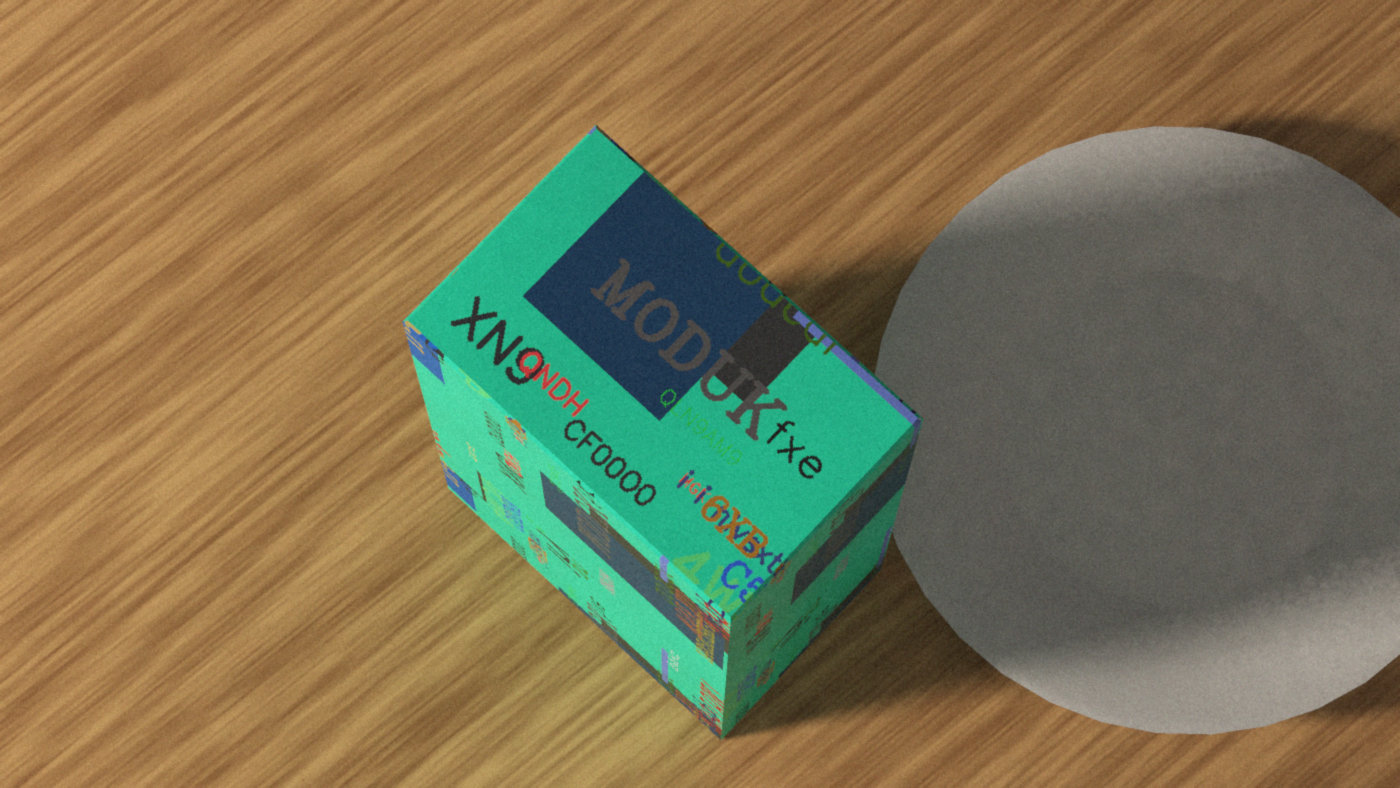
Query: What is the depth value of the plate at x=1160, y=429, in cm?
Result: Around 96.2 cm
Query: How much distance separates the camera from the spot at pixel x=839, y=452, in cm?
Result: Around 79.2 cm
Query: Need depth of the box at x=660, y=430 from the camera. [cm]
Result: Around 79.3 cm
